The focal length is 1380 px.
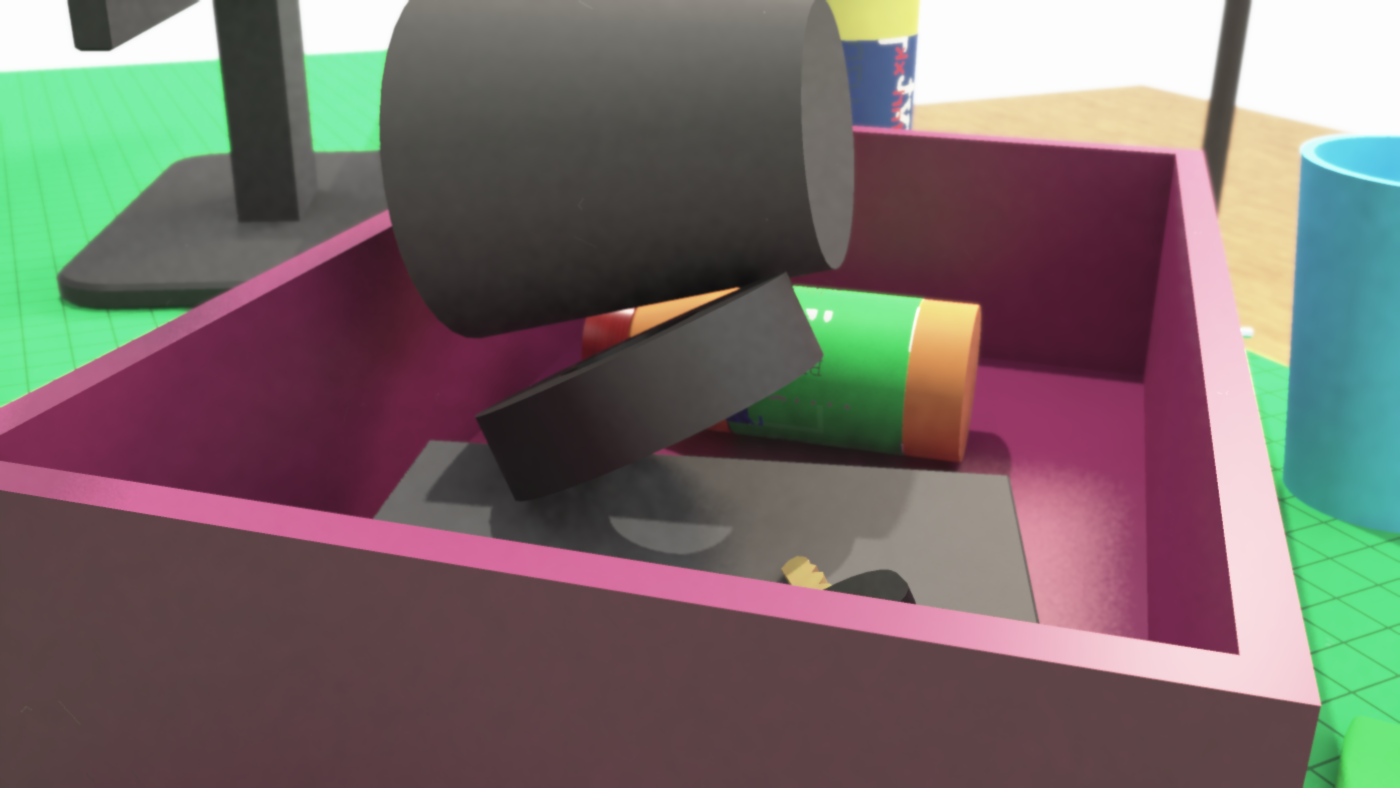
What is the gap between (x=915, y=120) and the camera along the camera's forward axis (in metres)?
5.512

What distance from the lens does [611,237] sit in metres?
0.291

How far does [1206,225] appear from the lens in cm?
34.0

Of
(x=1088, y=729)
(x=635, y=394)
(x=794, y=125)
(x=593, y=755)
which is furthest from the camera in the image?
(x=794, y=125)

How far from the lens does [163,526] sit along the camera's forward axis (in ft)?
0.633

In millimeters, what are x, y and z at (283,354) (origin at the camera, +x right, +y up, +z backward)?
(-88, 8, -292)

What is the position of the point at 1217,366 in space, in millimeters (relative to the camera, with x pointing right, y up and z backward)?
(94, 5, -251)

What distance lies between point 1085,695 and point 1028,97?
6158mm

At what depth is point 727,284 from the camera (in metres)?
0.307

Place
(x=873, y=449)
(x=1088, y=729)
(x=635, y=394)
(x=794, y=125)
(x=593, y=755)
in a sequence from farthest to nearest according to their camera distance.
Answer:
(x=873, y=449), (x=794, y=125), (x=635, y=394), (x=593, y=755), (x=1088, y=729)

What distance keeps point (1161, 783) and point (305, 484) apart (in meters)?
0.204

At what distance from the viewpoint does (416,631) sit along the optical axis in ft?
0.613

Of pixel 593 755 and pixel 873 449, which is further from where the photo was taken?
pixel 873 449

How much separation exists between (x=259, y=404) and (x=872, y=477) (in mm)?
133

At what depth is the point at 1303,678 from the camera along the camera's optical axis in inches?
6.25

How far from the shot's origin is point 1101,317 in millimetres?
440

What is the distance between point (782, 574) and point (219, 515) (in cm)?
11.4

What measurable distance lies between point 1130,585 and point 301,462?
0.191 m

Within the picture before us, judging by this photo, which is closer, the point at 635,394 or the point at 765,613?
the point at 765,613

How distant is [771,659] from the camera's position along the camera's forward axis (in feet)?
0.565

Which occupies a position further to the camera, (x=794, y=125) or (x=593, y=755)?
(x=794, y=125)

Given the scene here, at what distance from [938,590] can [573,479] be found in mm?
73

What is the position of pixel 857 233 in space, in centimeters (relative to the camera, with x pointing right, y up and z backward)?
(5.2, 5.3, -45.2)
